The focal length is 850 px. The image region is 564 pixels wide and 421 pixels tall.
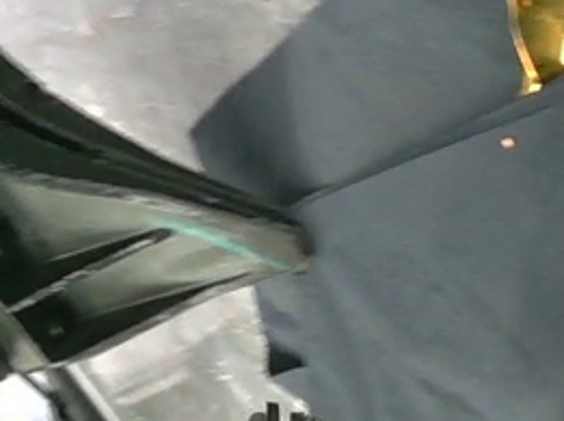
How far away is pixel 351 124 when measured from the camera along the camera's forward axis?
20.8 cm

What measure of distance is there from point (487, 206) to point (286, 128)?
7.8 cm

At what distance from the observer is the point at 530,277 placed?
0.540ft

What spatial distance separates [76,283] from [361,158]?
86 millimetres

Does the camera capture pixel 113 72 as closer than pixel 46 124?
No

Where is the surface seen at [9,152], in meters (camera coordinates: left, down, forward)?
(0.064, -0.013, 0.204)

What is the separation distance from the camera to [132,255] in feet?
0.75

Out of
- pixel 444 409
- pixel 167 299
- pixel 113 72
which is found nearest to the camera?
pixel 444 409

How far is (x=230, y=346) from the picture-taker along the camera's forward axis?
320mm

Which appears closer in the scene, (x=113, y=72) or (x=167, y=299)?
(x=167, y=299)

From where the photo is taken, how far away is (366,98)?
20.1cm

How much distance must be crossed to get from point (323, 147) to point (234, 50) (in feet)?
0.14

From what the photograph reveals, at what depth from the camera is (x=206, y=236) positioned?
22.0 centimetres

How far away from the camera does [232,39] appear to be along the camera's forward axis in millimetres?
245

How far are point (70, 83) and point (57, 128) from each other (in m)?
0.16

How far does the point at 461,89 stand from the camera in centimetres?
17.3

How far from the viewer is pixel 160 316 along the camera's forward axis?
9.29 inches

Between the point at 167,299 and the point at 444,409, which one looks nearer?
the point at 444,409

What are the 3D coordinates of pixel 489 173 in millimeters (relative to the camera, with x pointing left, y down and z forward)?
(-41, -7, 167)

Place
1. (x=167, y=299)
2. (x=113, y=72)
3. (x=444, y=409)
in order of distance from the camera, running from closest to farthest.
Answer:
(x=444, y=409) → (x=167, y=299) → (x=113, y=72)

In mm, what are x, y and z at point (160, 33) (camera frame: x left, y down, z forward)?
(39, -56, 282)

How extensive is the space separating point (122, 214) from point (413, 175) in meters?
0.08

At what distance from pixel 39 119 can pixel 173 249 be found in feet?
0.15
